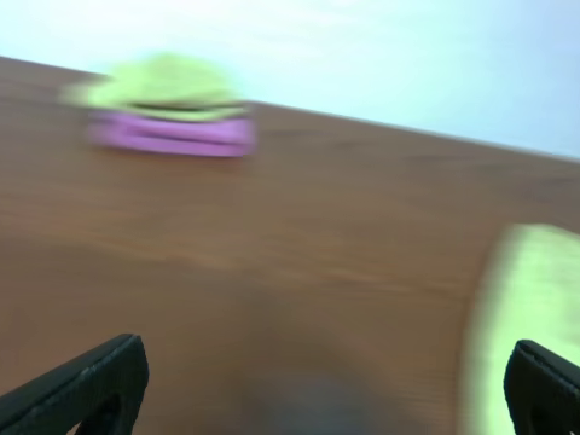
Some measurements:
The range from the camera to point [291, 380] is 0.26 m.
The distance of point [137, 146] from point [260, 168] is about 0.13 m.
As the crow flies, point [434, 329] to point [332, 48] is 0.43 m.
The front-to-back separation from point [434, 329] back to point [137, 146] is 0.13 m.
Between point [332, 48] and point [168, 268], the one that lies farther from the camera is point [332, 48].
